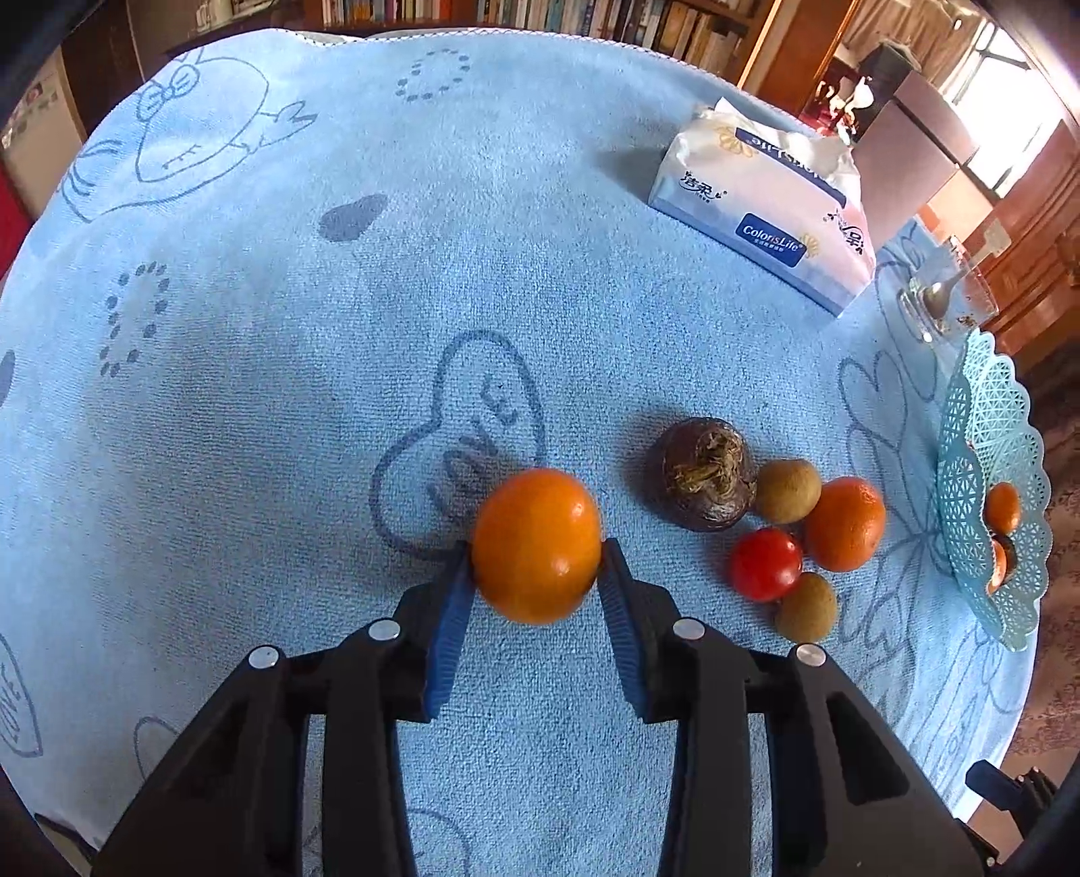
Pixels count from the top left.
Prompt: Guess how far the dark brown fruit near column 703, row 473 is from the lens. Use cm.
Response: Somewhere near 12.2 centimeters.

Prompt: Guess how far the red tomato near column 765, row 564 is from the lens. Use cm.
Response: Somewhere near 12.0 centimeters.

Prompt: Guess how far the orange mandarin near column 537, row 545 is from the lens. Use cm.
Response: Somewhere near 10.3 centimeters.

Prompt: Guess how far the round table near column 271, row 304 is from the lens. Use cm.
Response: Somewhere near 13.9 centimeters.

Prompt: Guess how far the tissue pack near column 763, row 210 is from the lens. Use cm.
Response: Somewhere near 15.4 centimeters.

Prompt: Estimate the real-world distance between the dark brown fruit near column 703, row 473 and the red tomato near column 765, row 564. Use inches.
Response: Just about 1.6 inches.

